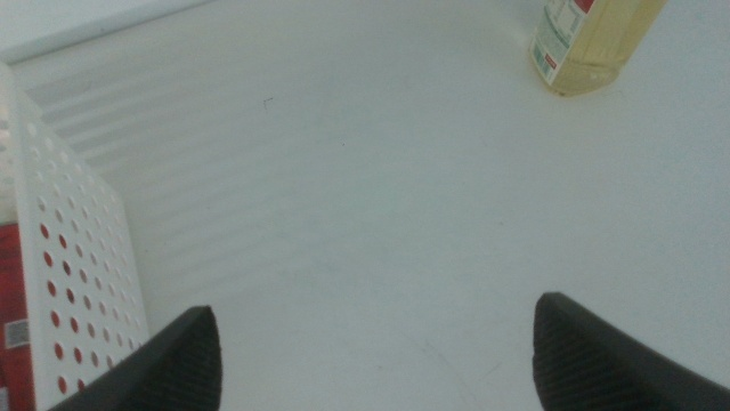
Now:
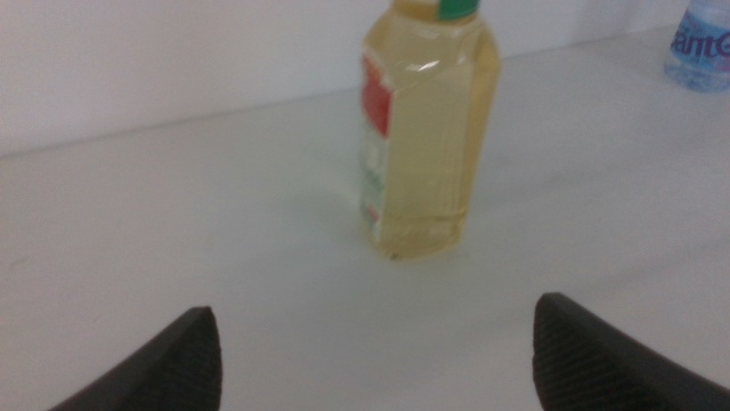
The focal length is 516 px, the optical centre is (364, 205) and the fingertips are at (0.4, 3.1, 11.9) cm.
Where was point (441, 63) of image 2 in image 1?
out of view
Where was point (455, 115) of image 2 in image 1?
out of view
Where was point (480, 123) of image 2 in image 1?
out of view
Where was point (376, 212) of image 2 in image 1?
[556, 61]
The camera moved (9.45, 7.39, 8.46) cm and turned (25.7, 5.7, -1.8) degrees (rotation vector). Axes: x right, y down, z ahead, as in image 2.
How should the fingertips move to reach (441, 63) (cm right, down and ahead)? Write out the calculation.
Match in image 1: out of view, so can't triangulate
Depth by eye ~ 24.8 cm
Right of the camera = (x - centre x) * depth / focal length = (441 - 364) * 24.8 / 516 = 3.7 cm
Down from the camera = (y - centre y) * depth / focal length = (63 - 205) * 24.8 / 516 = -6.8 cm
Offset = (right, down, depth) - fingertips = (3.7, -6.8, 24.8) - (0.4, 3.1, 11.9) = (3.3, -9.9, 12.9) cm
Is that point where the fingertips would close? no
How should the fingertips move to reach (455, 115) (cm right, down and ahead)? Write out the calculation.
Match in image 1: out of view, so can't triangulate
Depth by eye ~ 26.9 cm
Right of the camera = (x - centre x) * depth / focal length = (455 - 364) * 26.9 / 516 = 4.7 cm
Down from the camera = (y - centre y) * depth / focal length = (115 - 205) * 26.9 / 516 = -4.7 cm
Offset = (right, down, depth) - fingertips = (4.7, -4.7, 26.9) - (0.4, 3.1, 11.9) = (4.3, -7.8, 15.0) cm
Is that point where the fingertips would close? no
